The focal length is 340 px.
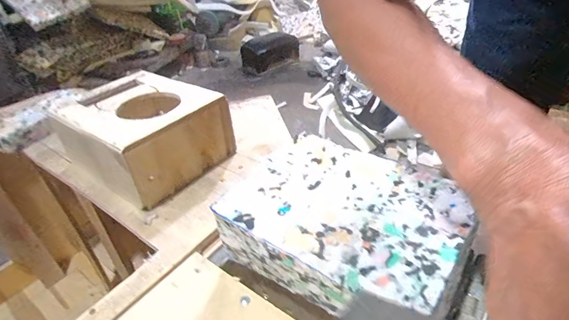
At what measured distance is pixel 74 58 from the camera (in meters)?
1.60

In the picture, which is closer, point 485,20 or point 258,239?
point 258,239

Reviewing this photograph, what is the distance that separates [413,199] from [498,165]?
0.17 meters

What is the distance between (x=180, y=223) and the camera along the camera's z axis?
1.394 ft

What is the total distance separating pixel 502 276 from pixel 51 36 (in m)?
1.88

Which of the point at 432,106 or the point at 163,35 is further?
the point at 163,35

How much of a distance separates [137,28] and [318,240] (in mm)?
2068

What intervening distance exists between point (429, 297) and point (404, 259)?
0.113 feet

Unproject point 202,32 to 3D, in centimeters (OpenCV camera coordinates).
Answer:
(-54.4, -84.9, 227.7)

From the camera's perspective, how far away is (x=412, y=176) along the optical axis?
35.0cm

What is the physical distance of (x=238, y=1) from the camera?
2.70m

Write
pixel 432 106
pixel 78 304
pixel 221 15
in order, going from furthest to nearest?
pixel 221 15 > pixel 78 304 > pixel 432 106

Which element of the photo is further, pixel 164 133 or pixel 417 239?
pixel 164 133

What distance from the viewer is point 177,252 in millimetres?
385

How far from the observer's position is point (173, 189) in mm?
466

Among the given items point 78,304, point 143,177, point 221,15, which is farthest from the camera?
point 221,15

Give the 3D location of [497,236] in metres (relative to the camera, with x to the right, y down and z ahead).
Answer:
(0.096, 0.034, 0.155)

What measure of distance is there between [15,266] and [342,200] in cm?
90.9

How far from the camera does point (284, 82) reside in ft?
6.42

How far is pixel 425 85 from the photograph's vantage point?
0.21m

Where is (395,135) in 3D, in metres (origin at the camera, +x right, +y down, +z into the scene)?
(0.431, -0.094, 1.327)

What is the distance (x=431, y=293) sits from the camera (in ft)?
0.81

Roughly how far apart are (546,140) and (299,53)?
7.051 feet
